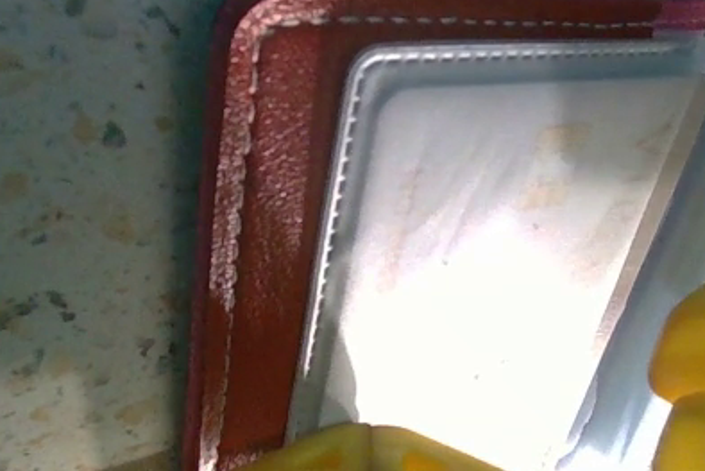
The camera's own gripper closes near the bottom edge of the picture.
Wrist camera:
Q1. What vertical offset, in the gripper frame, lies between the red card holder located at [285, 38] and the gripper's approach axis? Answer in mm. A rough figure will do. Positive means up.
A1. 58

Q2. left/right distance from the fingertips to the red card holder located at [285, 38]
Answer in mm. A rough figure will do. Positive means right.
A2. -8

